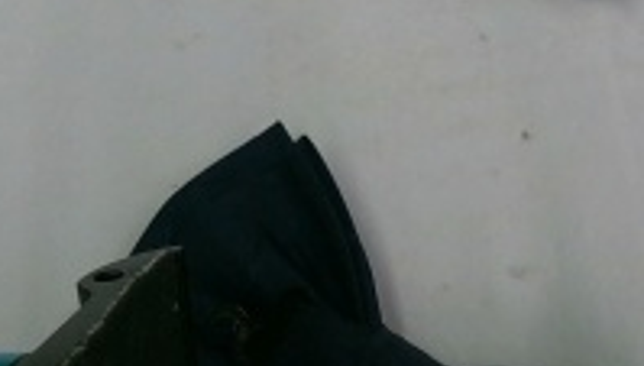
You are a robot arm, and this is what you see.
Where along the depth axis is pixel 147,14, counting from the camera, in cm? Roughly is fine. 18 centimetres
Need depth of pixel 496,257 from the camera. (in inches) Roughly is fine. 6 inches
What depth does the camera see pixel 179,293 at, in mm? 101 millimetres
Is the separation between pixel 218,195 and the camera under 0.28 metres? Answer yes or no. yes
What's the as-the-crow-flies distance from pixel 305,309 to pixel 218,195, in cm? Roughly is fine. 3 centimetres
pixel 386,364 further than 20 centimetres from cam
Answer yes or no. no
